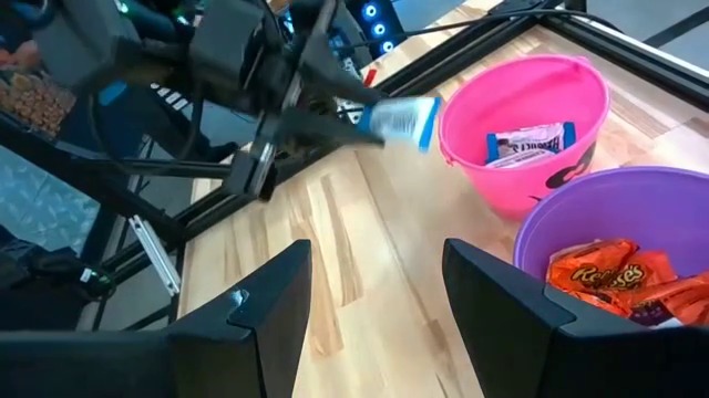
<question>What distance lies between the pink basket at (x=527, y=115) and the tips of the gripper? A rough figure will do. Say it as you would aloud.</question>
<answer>Thirty-seven centimetres.</answer>
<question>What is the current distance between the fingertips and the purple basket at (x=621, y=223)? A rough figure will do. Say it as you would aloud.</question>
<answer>Twenty-seven centimetres.</answer>
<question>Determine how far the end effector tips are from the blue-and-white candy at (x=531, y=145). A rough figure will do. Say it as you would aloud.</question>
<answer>Thirty-five centimetres.</answer>
